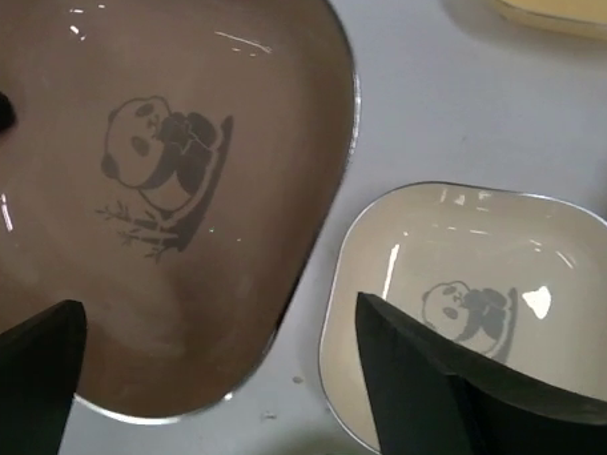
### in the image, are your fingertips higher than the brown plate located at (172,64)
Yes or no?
No.

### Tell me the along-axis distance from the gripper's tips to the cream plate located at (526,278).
8.5 centimeters.

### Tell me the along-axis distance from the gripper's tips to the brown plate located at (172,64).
8.4 centimeters.

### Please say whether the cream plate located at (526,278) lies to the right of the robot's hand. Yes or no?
Yes.

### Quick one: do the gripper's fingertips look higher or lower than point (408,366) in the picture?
Higher.

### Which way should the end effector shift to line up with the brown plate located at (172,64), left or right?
Left.

